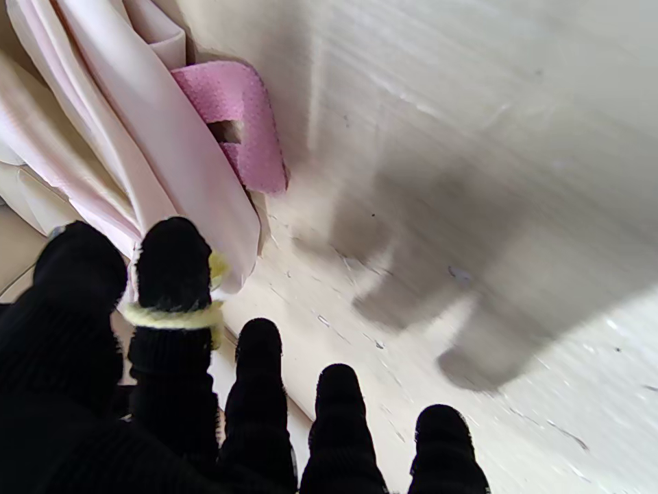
Between the pink strap at (246, 121) and point (375, 172), the one closer to the camera is point (375, 172).
Looking at point (351, 288) and point (318, 370), the camera sits closer to point (351, 288).
Comparing point (483, 364) and point (593, 374), the more distant object is point (483, 364).
In camera coordinates, point (487, 365) has a depth of 0.143 m.
The camera is separated from point (333, 397) by 0.126 m.
The segment joining the pink strap at (246, 121) and point (318, 370) has a length of 0.239 m.
